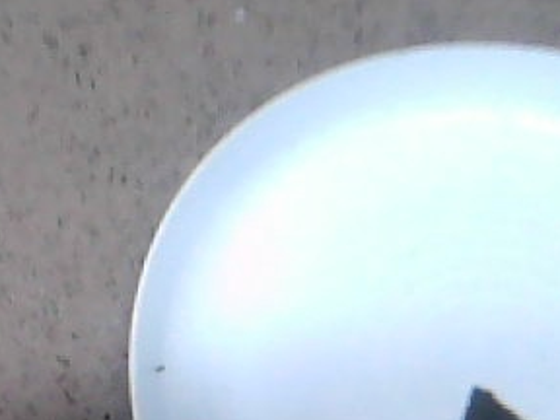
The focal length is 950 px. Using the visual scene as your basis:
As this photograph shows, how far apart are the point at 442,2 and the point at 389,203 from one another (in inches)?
2.90

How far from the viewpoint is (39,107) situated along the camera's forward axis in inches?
10.99

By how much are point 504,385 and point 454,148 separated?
0.07 meters

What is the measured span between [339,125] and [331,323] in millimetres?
56

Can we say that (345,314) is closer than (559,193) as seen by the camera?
Yes

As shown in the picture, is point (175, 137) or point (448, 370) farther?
point (175, 137)

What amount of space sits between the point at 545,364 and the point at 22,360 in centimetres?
13.4

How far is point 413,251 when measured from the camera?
26.6 cm

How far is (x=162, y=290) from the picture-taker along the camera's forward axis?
0.784ft

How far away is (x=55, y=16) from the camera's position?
11.64 inches

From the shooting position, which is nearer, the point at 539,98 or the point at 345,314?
the point at 345,314

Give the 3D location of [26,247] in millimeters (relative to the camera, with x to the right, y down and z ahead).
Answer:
(-70, 10, 258)

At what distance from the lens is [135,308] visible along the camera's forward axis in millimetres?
231

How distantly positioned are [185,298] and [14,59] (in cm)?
9.9

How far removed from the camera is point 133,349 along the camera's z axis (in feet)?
0.74

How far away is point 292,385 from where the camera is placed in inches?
9.67

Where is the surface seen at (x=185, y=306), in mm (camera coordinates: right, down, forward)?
(-24, 25, 245)

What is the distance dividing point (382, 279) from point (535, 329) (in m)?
0.04

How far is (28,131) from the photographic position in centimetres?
27.5

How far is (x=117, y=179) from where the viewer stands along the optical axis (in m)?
0.27

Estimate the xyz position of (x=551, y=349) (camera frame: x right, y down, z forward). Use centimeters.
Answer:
(6.9, 3.6, 25.5)
